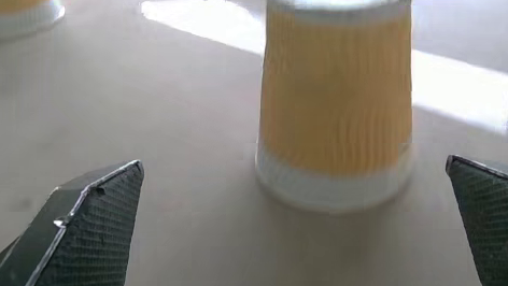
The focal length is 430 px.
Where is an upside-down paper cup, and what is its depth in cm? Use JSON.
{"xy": [338, 82], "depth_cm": 15.7}
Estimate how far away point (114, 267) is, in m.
0.082
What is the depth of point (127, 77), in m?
0.279
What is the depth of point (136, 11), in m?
0.374
